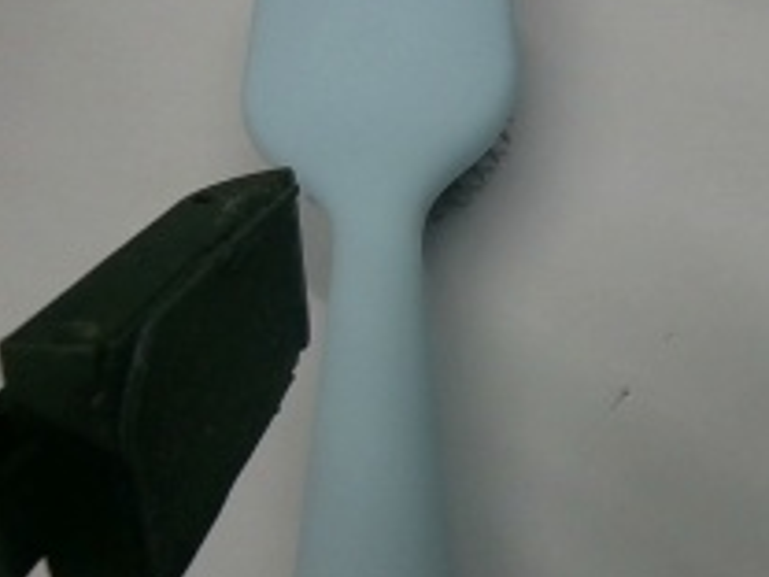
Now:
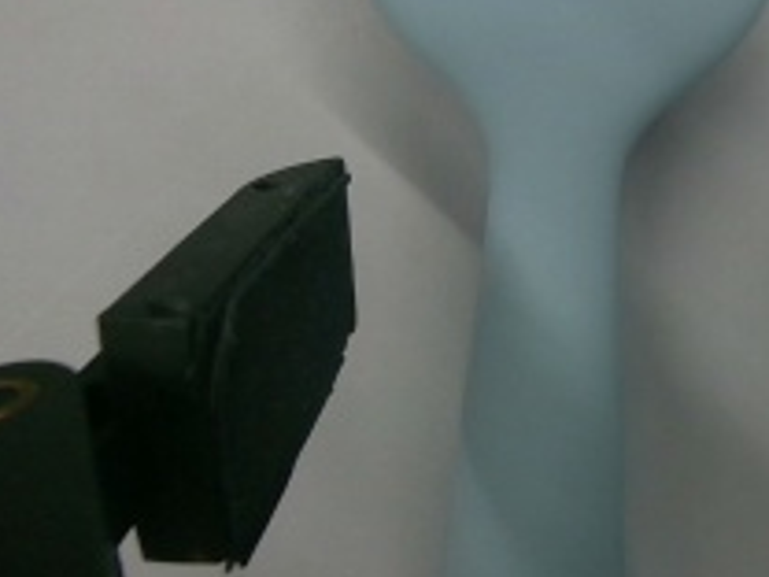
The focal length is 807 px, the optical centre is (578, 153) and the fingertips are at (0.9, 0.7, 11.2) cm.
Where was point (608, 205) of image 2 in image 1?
[411, 249]
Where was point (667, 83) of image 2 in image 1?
[448, 160]
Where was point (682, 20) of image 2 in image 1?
[452, 121]
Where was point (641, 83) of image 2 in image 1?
[428, 164]
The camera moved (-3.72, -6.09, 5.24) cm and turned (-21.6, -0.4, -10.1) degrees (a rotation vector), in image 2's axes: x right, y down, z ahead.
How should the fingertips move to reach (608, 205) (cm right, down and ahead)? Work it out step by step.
In image 1: (411, 249)
Lens distortion: small
Without the rotation = (411, 249) rotated by (21.6, 0.4, 10.1) degrees = (424, -91)
Disparity in y = -91 - 205 = -296 px
Pixels from centre = -91 - 153 = -244 px
Depth = (focal length * move down - pixels from centre * move ahead) / disparity = (807 * (-6.09) - (-244) * 5.24) / (-296) = (-4914.63 - (-1278.56)) / (-296) = -3636.07 / (-296) = 12.3 cm
Right of the camera = (x - centre x) * depth / focal length = (608 - 578) * 12.3 / 807 = 0.5 cm
Down from the camera = (y - centre y) * depth / focal length = (205 - 153) * 12.3 / 807 = 0.8 cm
Offset = (right, down, depth) - fingertips = (0.5, 0.8, 12.3) - (0.9, 0.7, 11.2) = (-0.4, 0.1, 1.1) cm
Between the fingers? maybe
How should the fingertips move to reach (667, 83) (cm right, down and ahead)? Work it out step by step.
In image 1: (448, 160)
Lens distortion: small
Without the rotation = (448, 160) rotated by (21.6, 0.4, 10.1) degrees = (473, -182)
Disparity in y = -182 - 83 = -265 px
Pixels from centre = -182 - 153 = -335 px
Depth = (focal length * move down - pixels from centre * move ahead) / disparity = (807 * (-6.09) - (-335) * 5.24) / (-265) = (-4914.63 - (-1755.4)) / (-265) = -3159.23 / (-265) = 11.9 cm
Right of the camera = (x - centre x) * depth / focal length = (667 - 578) * 11.9 / 807 = 1.3 cm
Down from the camera = (y - centre y) * depth / focal length = (83 - 153) * 11.9 / 807 = -1.0 cm
Offset = (right, down, depth) - fingertips = (1.3, -1.0, 11.9) - (0.9, 0.7, 11.2) = (0.4, -1.7, 0.7) cm
Between the fingers? maybe
